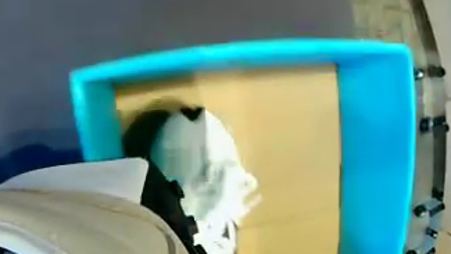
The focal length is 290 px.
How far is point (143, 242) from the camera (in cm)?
8.7
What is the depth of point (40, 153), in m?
0.325
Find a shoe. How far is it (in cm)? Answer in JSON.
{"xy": [193, 150], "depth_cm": 27.9}
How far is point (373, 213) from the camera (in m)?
0.320
